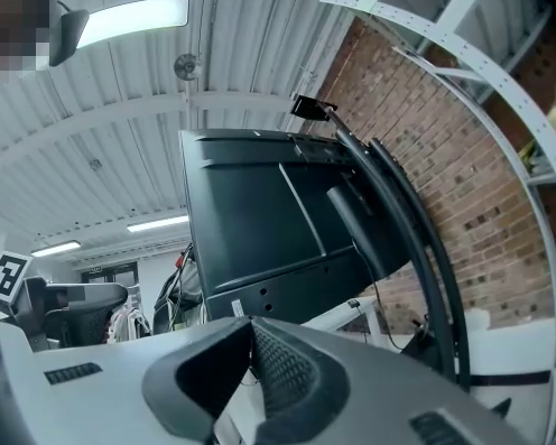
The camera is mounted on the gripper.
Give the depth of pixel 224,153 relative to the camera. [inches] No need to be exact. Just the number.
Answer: 19
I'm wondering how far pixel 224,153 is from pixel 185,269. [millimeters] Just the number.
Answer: 565
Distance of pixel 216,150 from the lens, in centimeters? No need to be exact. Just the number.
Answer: 48
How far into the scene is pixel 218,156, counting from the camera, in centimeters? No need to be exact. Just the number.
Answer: 47
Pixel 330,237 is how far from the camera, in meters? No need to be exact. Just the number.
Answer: 0.45
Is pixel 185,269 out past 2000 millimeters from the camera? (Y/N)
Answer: N
